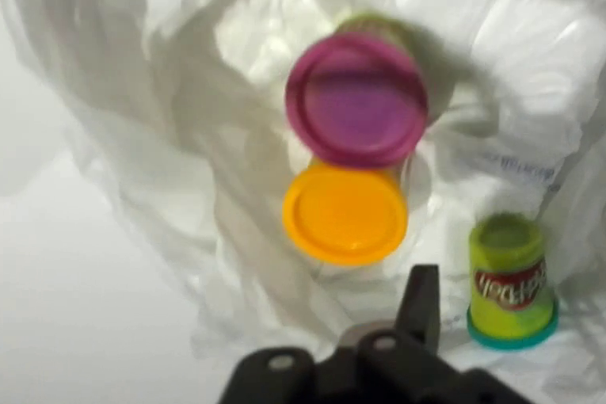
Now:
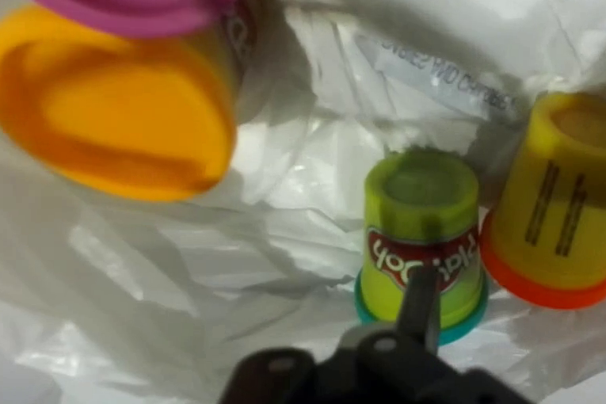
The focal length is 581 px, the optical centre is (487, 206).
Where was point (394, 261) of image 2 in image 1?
[495, 289]
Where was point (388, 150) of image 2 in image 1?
[480, 218]
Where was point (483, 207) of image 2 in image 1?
[545, 245]
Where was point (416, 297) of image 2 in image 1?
on the gripper
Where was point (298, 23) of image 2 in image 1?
[422, 147]
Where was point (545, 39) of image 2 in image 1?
[568, 130]
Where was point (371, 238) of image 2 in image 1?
[478, 275]
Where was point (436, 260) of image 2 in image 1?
[520, 284]
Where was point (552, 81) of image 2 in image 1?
[577, 154]
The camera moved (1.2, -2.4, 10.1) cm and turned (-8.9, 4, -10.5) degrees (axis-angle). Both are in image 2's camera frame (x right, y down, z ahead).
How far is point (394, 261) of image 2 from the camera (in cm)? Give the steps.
Same point in image 1: (495, 289)
Lens distortion: small
Without the rotation = (495, 289) rotated by (8.9, -4, 10.5) degrees = (448, 195)
Disparity in y = 195 - 261 = -66 px
Pixels from centre = 195 - 206 = -11 px
Depth = (focal length · move down - pixels from centre · move ahead) / disparity = (581 · (-2.4) - (-11) · 10.1) / (-66) = (-1394.4 - (-111.1)) / (-66) = -1283.3 / (-66) = 19.4 cm
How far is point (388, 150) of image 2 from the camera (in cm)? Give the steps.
Same point in image 1: (480, 218)
Lens distortion: small
Without the rotation = (480, 218) rotated by (8.9, -4, 10.5) degrees = (445, 122)
Disparity in x = 445 - 388 = 57 px
Pixels from centre = 445 - 487 = -42 px
Depth = (focal length · move right - pixels from centre · move ahead) / disparity = (581 · 1.2 - (-42) · 10.1) / 57 = (697.2 - (-424.2)) / 57 = 1121.4 / 57 = 19.7 cm
